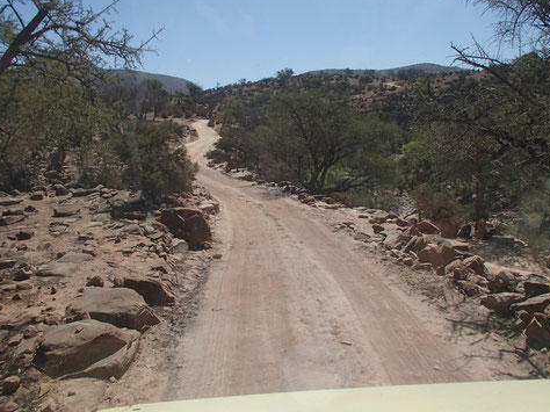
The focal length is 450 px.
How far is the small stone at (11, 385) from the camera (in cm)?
421.5
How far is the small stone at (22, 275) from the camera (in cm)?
722.7
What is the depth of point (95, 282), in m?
6.81
